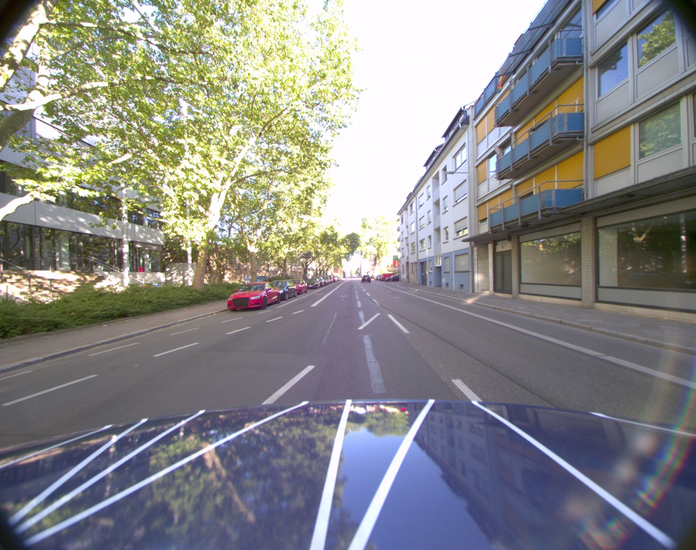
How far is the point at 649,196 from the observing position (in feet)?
22.0

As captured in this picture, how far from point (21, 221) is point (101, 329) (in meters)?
15.8

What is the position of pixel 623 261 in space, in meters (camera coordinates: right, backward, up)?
(14.27, -12.70, 0.83)

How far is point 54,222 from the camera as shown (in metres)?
17.6

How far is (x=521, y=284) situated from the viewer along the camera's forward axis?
12732 mm

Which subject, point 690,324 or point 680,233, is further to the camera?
point 680,233

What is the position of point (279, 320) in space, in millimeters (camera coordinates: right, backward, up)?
(-2789, -9720, -1692)

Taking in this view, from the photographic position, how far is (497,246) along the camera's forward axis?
48.4 ft

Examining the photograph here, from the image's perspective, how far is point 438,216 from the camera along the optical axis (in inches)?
1021

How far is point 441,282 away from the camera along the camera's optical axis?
26065mm

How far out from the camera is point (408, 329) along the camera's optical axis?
7.39 metres

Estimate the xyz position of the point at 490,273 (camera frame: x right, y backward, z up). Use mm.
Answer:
(8864, -15305, 288)

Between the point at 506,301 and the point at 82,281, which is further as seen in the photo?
the point at 82,281

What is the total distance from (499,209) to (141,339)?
17.8 m

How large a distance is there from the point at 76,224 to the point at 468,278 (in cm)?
3056

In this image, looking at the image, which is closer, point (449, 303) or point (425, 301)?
point (449, 303)

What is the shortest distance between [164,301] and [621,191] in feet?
60.6

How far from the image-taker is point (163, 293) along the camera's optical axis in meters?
12.7

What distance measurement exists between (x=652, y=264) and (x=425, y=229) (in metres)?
18.4

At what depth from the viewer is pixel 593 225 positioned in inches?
347

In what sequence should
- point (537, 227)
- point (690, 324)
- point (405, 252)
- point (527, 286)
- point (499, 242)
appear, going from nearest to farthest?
1. point (690, 324)
2. point (537, 227)
3. point (527, 286)
4. point (499, 242)
5. point (405, 252)

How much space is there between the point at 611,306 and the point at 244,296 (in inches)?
574

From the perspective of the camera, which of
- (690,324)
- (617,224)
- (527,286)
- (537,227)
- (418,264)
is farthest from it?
(418,264)
